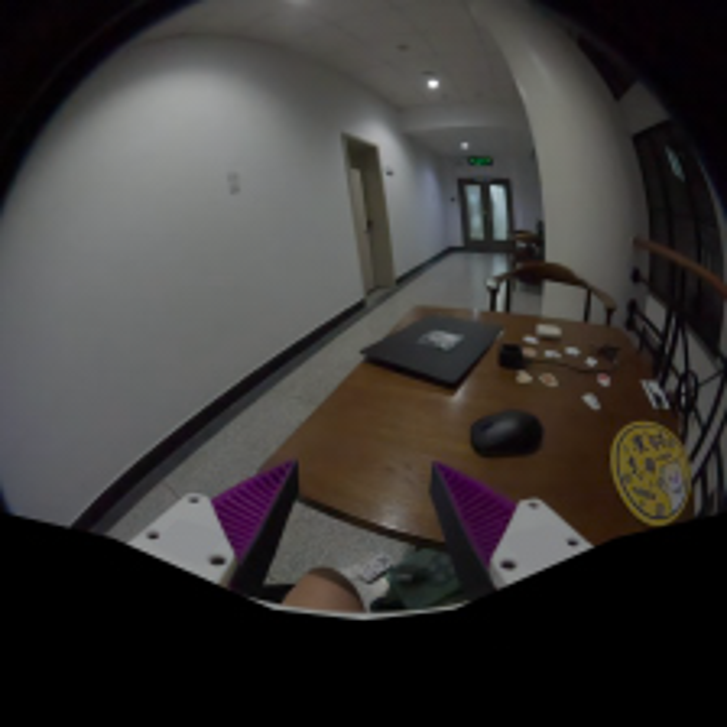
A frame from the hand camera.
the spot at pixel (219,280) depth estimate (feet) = 5
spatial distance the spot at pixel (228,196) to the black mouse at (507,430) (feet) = 7
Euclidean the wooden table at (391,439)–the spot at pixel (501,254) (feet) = 23
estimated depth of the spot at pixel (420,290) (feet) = 13
